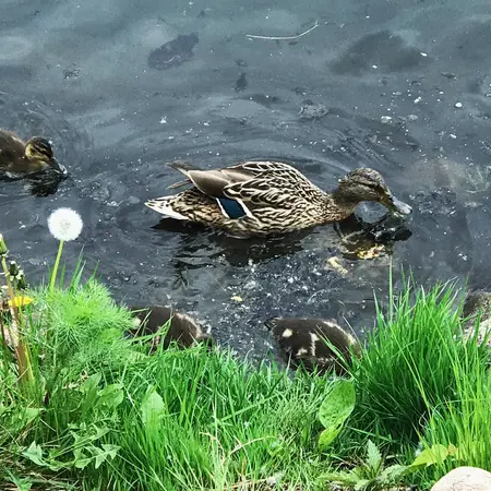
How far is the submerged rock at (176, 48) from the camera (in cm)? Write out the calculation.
Edge pixels: (149, 66), (198, 37)
Real span ≈ 44.9 cm
Span in pixels = √((198 - 149)² + (66 - 37)²) = 57 px
Focal length ≈ 920 px
Distance from the camera = focal length × real span / span in pixels = 920 × 44.9 / 57 = 724.7 cm
